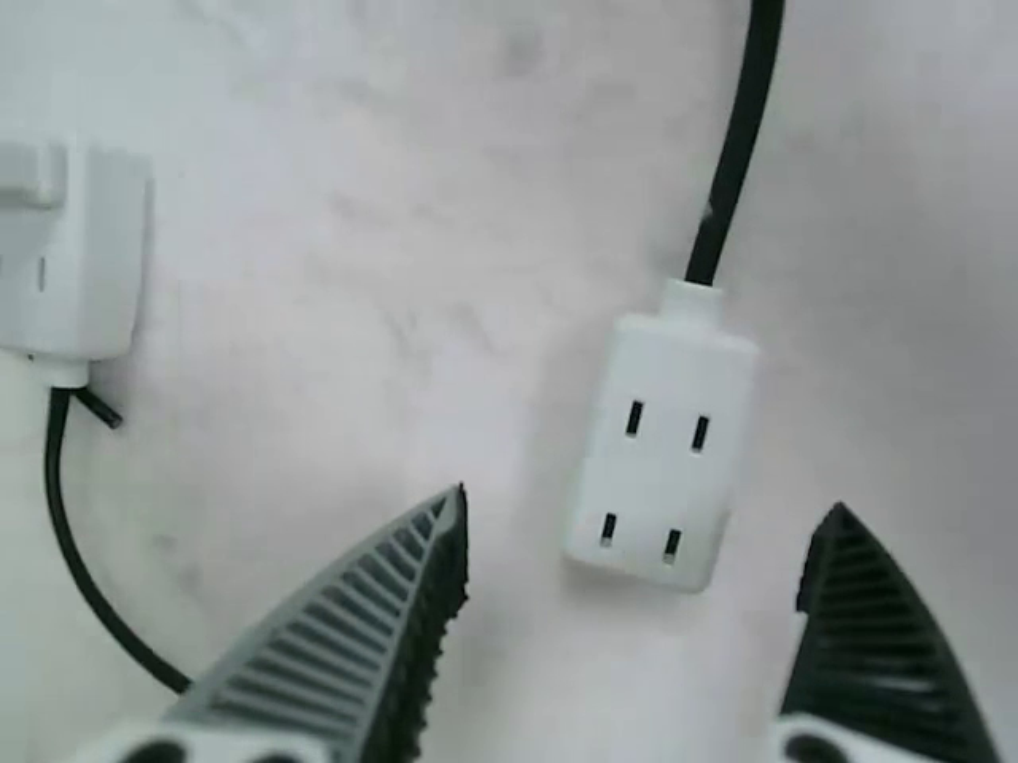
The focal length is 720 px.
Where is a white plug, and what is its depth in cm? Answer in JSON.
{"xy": [662, 460], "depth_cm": 13.6}
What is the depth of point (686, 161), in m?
0.14
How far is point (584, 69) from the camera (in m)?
0.15
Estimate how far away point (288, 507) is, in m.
0.17
